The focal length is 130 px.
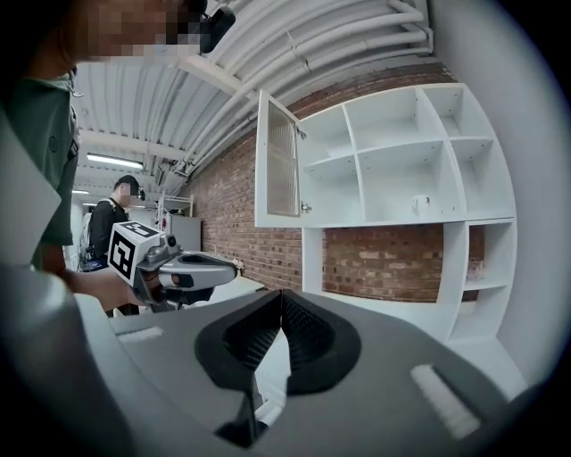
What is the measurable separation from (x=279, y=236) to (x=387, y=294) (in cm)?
88.7

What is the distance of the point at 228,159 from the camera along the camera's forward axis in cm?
175.0

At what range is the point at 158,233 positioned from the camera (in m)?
0.19

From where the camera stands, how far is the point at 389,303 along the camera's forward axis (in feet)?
1.85

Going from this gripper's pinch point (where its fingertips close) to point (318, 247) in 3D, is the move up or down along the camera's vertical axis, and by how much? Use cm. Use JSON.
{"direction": "down", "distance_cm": 8.8}

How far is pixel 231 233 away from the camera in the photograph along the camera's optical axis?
1612mm

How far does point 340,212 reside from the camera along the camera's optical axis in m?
0.78

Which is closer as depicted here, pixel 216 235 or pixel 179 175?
pixel 216 235

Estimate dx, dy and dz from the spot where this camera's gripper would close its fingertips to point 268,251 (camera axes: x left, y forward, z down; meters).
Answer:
(0.110, 1.121, 0.191)

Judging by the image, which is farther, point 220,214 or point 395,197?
point 220,214

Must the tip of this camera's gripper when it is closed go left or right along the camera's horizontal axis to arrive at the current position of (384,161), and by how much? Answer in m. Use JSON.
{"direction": "right", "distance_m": 0.518}

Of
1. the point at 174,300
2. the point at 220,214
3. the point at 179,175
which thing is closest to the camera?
the point at 174,300

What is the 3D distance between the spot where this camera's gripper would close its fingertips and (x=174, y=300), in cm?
17.7

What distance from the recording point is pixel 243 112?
1158 mm

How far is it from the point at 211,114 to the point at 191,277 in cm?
226.2

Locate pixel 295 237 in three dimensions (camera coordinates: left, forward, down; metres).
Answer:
(-0.117, 1.050, 0.103)

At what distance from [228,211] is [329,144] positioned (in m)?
1.36

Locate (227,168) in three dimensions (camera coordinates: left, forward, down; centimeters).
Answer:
(73.8, 175.0, -79.0)

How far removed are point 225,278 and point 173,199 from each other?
2887mm

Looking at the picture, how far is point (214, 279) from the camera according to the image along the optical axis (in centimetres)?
16.8

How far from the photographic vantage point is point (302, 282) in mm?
994

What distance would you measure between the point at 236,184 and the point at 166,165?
2391 mm

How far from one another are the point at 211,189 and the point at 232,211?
2.709 ft

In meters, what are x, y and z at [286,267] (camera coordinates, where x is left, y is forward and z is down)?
(-0.050, 1.092, 0.353)

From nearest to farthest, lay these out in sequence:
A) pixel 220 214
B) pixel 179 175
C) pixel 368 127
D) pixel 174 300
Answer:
1. pixel 174 300
2. pixel 368 127
3. pixel 220 214
4. pixel 179 175

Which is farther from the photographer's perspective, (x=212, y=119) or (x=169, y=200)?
(x=169, y=200)

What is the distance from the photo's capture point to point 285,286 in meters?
1.08
